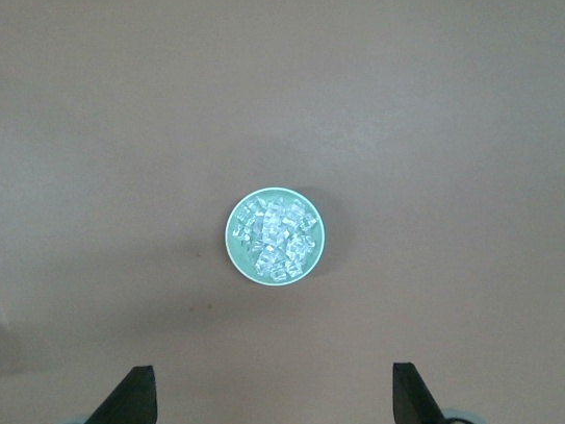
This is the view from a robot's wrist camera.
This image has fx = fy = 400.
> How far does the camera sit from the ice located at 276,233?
about 56.2 cm
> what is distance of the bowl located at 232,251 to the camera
about 56.0 cm
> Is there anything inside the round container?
Yes, it holds a pile of small clear pieces.
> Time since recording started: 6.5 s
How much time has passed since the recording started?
6.5 seconds have passed since the recording started.
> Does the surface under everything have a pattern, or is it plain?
It is mostly plain and smooth, with a few small dark specks.
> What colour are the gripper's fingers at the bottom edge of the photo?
Black
